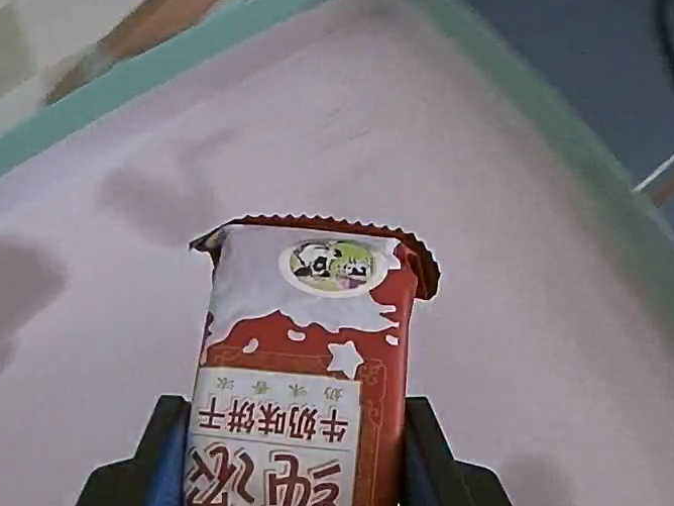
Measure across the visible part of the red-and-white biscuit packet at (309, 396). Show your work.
Real size ~ 3.7 cm
Edges: (195, 391), (404, 401)
Apparent size = sqrt((404 - 195)**2 + (401 - 391)**2) = 209 px
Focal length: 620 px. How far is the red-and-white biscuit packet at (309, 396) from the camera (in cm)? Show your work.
Depth = focal length * real size / apparent size = 620 * 3.7 / 209 = 11.0 cm
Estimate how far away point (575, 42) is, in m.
0.207
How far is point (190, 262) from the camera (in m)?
0.188
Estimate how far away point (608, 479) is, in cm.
14.6
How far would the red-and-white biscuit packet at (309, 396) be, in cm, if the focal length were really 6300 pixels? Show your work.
Depth = focal length * real size / apparent size = 6300 * 3.7 / 209 = 111.5 cm
